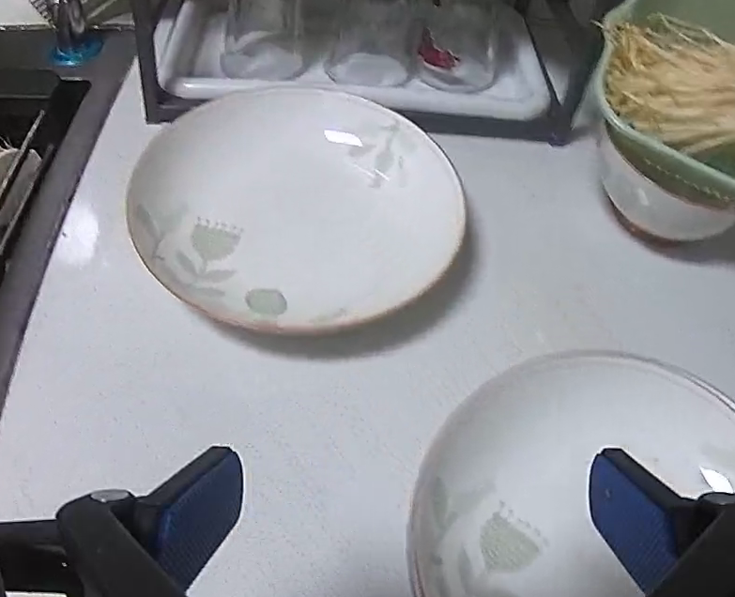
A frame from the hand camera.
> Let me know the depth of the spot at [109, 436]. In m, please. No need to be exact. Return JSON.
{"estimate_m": 0.31}
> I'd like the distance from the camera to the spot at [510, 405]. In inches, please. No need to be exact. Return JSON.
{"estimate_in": 12}
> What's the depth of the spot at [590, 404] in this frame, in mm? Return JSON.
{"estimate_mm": 327}
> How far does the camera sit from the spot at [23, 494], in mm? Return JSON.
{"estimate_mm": 289}
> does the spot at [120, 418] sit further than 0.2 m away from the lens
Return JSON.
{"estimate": true}
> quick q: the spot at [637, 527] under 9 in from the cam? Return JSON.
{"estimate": true}
